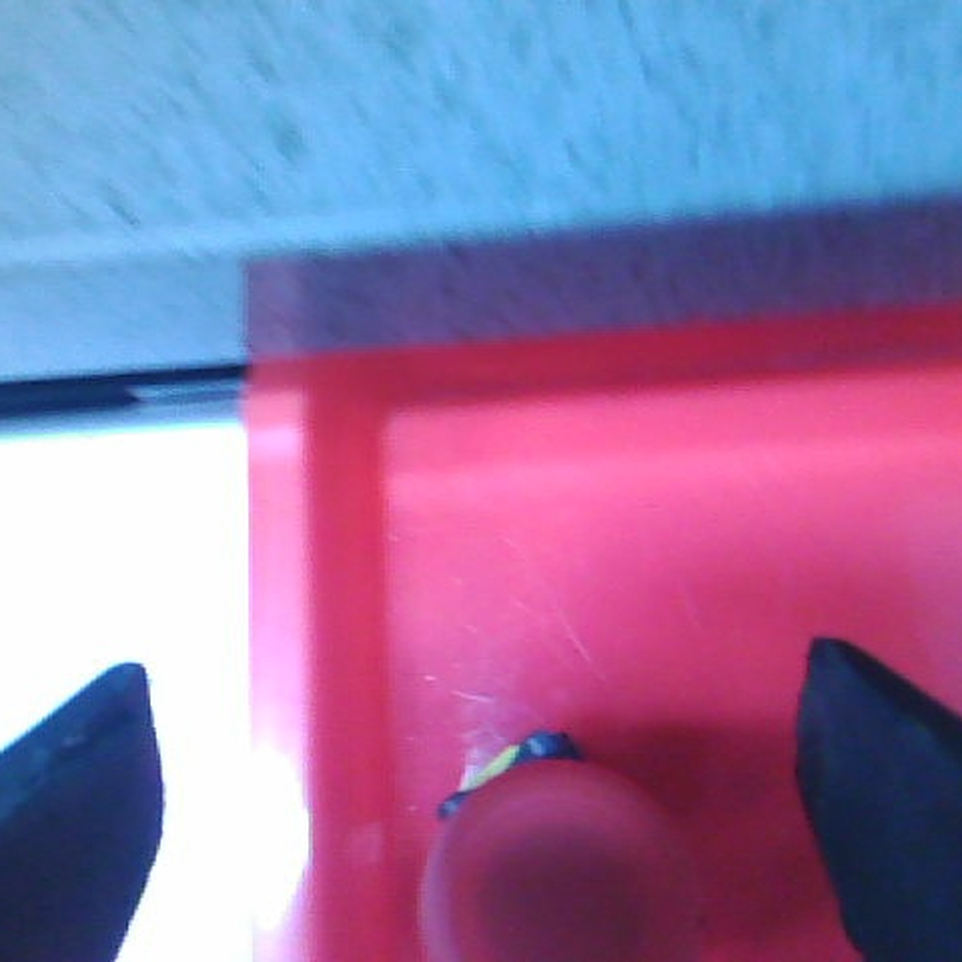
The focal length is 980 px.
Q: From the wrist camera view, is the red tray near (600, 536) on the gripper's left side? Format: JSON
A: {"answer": false}
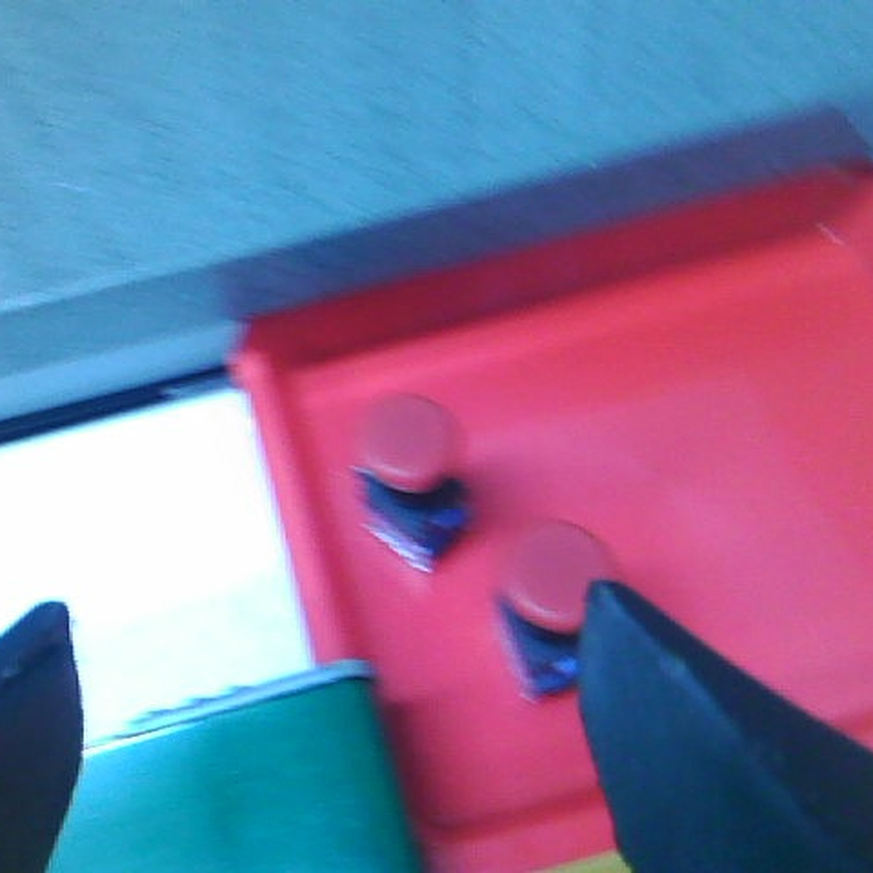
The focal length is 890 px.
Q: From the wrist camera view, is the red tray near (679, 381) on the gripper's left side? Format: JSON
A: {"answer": false}
